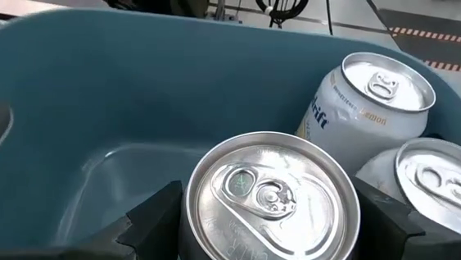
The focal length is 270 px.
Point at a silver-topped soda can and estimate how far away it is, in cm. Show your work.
Location: (270, 221)
Endpoints: (182, 213), (359, 213)
Apparent span = 359 - 182 = 177 px
Physical span ≈ 5.4 cm
Depth = focal length * physical span / apparent span = 270 * 5.4 / 177 = 8.2 cm
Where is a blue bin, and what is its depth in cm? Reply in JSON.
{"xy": [130, 87], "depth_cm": 21.1}
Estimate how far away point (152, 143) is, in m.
0.248
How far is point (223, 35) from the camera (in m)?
0.185
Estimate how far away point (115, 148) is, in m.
0.243
